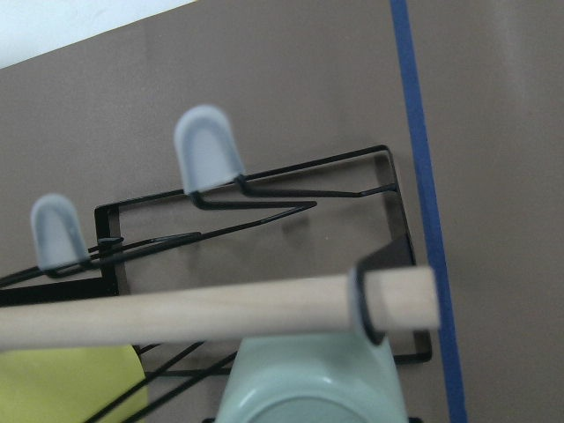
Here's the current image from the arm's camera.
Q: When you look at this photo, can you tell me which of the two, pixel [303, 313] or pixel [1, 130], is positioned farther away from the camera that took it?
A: pixel [1, 130]
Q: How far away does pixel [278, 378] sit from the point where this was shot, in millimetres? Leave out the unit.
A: 149
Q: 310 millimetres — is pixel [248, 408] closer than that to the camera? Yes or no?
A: Yes.
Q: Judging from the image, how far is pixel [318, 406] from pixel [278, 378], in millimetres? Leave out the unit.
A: 17
